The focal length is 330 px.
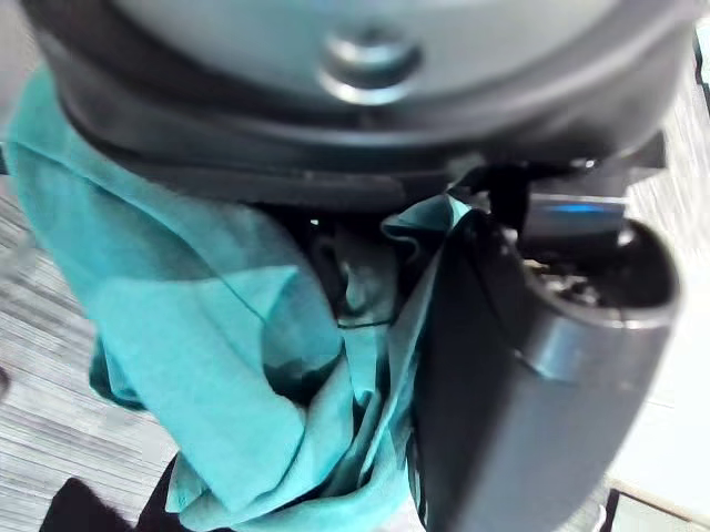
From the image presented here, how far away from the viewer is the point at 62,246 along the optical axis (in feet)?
0.21

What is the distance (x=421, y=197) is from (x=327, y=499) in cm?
7.8

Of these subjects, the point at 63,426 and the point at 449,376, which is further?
the point at 63,426

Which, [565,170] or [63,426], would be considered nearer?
[565,170]

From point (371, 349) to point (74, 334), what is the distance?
630 millimetres

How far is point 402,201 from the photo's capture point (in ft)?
0.20

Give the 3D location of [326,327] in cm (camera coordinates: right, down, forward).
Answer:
(-1.0, 1.0, 7.5)

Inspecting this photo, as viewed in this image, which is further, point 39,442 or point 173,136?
point 39,442

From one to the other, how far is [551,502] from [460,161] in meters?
0.06

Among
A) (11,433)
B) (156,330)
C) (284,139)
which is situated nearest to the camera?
(284,139)

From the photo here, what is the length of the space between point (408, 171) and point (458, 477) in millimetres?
55

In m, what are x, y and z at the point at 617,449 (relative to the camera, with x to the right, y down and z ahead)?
(0.038, 0.025, 0.051)

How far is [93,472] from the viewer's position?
0.53 metres

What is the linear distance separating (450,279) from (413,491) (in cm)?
5.9

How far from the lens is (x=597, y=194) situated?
0.163ft

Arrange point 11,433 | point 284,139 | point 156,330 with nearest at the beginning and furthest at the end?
point 284,139 → point 156,330 → point 11,433

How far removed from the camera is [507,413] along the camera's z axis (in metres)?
0.05

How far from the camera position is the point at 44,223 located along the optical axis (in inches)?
2.54

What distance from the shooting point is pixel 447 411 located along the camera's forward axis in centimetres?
6.3

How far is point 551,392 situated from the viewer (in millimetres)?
45

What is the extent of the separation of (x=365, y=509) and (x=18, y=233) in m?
0.63

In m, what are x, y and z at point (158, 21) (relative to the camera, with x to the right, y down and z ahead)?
(-0.025, -0.032, 0.039)

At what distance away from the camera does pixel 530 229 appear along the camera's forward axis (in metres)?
0.05
